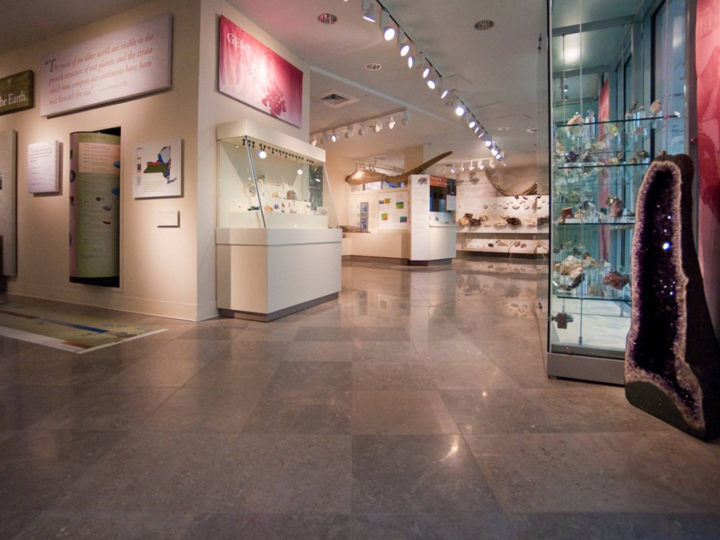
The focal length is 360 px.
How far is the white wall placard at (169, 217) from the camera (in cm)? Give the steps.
Opposite edges: (155, 219), (181, 219)
Actual size ≈ 28.1 cm
Apparent size = 181 - 155 = 26 px
Depth = focal length · actual size / apparent size = 360 · 28.1 / 26 = 389.1 cm
